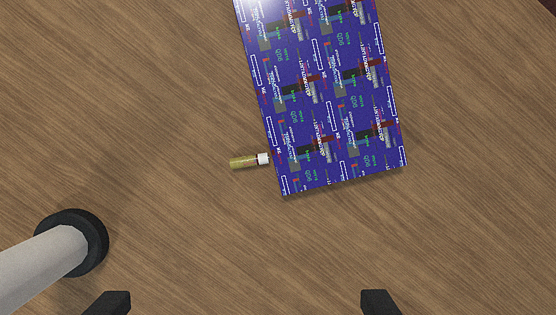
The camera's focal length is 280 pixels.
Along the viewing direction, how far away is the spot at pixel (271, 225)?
About 381 millimeters from the camera.
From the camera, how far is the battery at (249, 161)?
Around 356 millimeters.
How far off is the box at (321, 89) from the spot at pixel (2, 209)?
Around 452 millimeters, point to point.
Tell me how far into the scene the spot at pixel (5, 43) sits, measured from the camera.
352 millimeters.
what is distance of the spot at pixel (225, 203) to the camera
It's 377 millimeters away.
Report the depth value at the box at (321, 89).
339 millimeters.
